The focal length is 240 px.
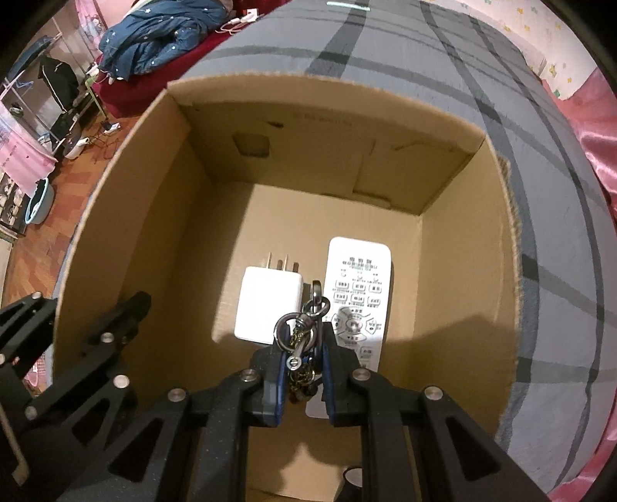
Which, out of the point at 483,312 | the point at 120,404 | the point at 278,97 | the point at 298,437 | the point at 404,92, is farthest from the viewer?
the point at 404,92

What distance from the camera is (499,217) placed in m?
0.091

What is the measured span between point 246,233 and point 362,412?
6.68 inches

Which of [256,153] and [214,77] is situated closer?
[214,77]

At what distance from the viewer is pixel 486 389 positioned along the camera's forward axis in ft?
0.252

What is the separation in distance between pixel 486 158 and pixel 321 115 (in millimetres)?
108

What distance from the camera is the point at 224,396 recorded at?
0.214 ft

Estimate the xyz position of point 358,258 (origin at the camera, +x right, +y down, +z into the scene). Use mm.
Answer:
(39, -7, 168)

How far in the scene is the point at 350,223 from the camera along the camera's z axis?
20.3cm

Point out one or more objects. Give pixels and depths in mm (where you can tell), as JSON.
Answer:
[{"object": "open cardboard box", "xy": [116, 216], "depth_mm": 102}, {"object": "large white charger", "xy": [268, 305], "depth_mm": 158}, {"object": "metal keychain", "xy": [305, 328], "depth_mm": 113}, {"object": "black cap", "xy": [353, 477]}, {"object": "white remote", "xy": [359, 278], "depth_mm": 165}]

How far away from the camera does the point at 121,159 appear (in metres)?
0.095

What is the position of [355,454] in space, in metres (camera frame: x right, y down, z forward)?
(0.043, 0.156, 0.151)

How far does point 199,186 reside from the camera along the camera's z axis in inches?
7.72

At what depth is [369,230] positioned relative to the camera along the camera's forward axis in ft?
0.660

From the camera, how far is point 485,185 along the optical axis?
0.104 m

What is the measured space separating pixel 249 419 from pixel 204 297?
0.138m

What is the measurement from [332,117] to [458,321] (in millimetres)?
148

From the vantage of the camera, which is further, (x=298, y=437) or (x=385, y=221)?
(x=385, y=221)
